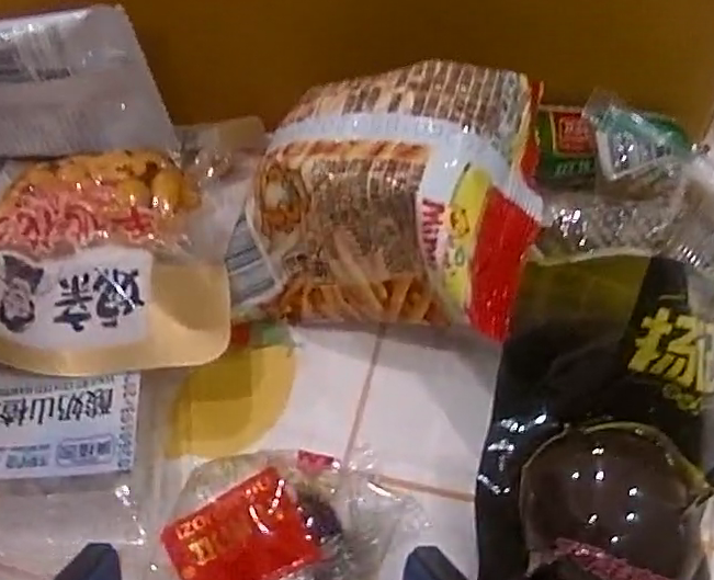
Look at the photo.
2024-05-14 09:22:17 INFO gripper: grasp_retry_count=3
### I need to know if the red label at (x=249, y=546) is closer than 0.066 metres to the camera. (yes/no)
no

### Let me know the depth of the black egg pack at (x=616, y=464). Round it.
0.16 metres

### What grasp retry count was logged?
The logged grasp retry count was 3.

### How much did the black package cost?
I can't tell its price from the photo.

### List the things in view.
A bag with a red end, a black package with a dark round item, a pouch of peanut-like snacks, a clear wrapper with a red label, a clear packet with a white label, some green packaging and two dark gripper tips.

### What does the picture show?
It shows several packaged snacks lying on a light surface with orange lines, seen from above a gripper whose dark tips show at the bottom edge.

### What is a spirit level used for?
Checking if a surface is level

